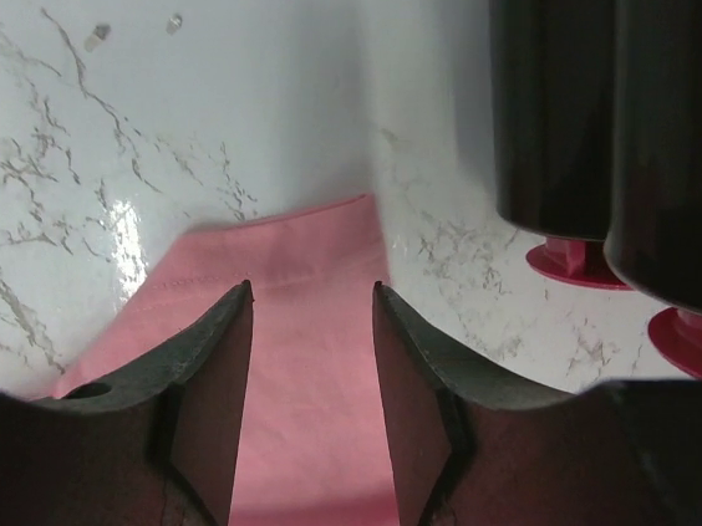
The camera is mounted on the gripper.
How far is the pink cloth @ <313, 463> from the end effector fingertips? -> I'd put it at 9.1 cm.
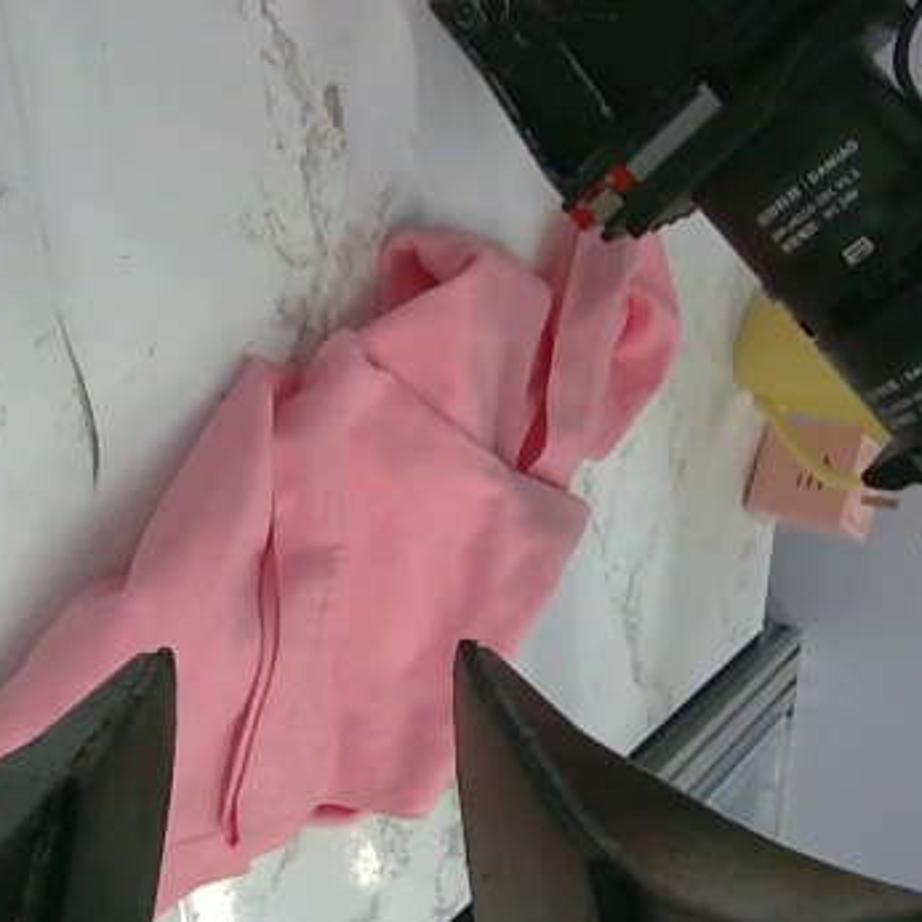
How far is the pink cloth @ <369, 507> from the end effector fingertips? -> I'd put it at 20.2 cm.
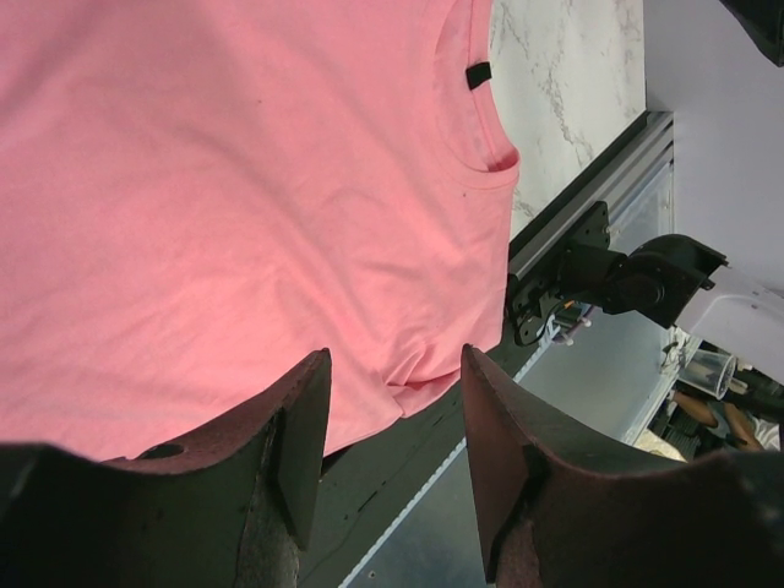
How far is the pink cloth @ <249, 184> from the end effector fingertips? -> I'd put it at 17.8 cm.
